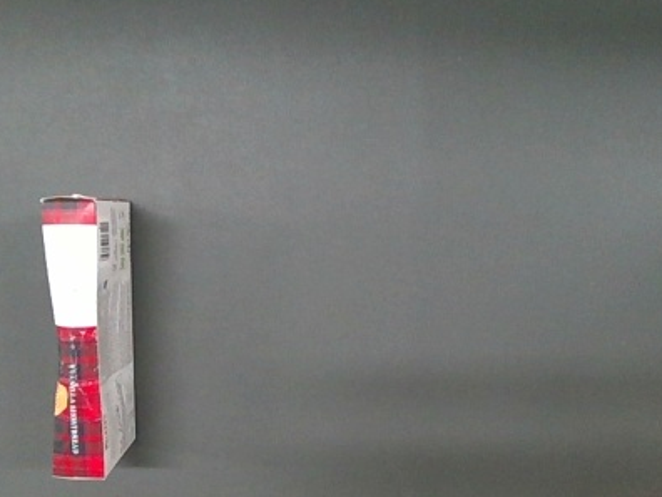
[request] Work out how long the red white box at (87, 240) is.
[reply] The span of the red white box at (87, 240) along its longest direction is 8.0 in.
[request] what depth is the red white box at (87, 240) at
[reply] The red white box at (87, 240) has a depth from the camera of 17.3 in.
